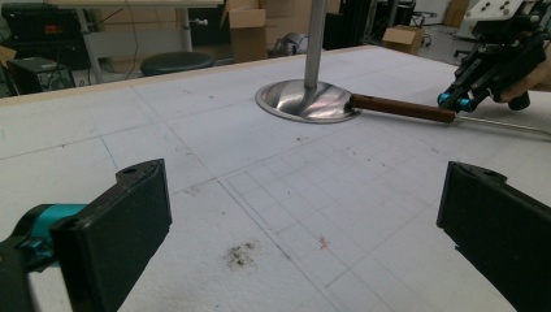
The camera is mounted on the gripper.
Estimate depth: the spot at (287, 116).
34.7cm
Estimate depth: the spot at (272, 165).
26.3cm
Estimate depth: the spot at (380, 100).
35.9cm
